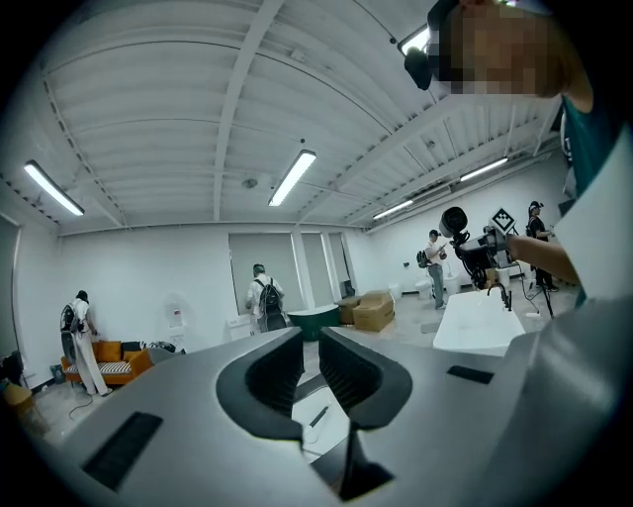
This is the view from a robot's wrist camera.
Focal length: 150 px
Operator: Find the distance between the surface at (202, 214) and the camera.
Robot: 261.5 cm.
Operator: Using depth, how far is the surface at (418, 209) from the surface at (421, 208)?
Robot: 10.0 cm.
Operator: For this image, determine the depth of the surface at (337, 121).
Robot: 146.0 cm.
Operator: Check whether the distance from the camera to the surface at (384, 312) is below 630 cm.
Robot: Yep.
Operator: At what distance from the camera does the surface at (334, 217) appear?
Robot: 467.8 cm.
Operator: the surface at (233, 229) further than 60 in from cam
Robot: Yep.
